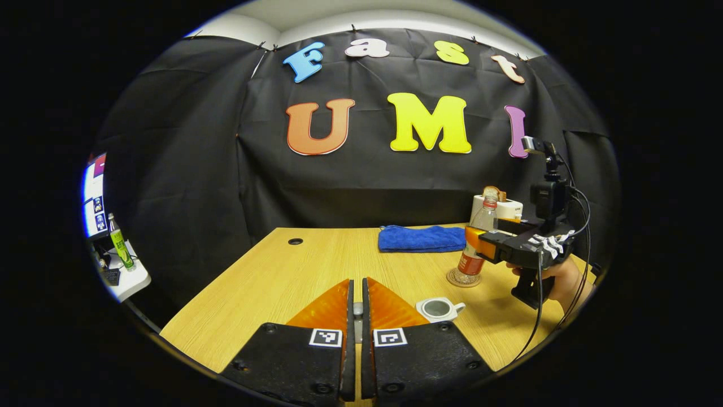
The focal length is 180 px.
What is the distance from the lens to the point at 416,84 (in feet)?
1.900

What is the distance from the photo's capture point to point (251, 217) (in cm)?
71.3

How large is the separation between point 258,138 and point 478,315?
3.189 ft

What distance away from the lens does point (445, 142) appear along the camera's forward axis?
0.619 meters

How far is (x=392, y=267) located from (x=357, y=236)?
243mm

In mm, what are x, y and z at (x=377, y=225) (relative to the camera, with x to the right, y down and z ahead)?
(72, 88, 724)

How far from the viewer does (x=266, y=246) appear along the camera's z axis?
1.737 ft

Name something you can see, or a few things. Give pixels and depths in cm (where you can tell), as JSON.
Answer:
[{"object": "green bottle", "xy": [119, 245]}, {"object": "folded blue cloth", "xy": [421, 238], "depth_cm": 53.6}, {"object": "small white teapot", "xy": [436, 309], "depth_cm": 20.7}, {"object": "wooden table", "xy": [283, 276], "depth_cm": 36.9}]

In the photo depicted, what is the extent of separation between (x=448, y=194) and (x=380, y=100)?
52.0 cm

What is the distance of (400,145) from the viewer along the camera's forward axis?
64.9cm

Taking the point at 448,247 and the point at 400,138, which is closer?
the point at 448,247

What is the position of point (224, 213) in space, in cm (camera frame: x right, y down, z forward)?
(-56.7, 3.5, 60.6)

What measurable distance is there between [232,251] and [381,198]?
700mm

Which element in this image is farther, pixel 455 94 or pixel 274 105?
pixel 274 105

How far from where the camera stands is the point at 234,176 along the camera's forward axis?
64.3cm

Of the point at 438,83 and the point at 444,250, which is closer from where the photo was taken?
the point at 444,250

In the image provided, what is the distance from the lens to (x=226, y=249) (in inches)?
24.07

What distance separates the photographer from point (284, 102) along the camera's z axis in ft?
2.137
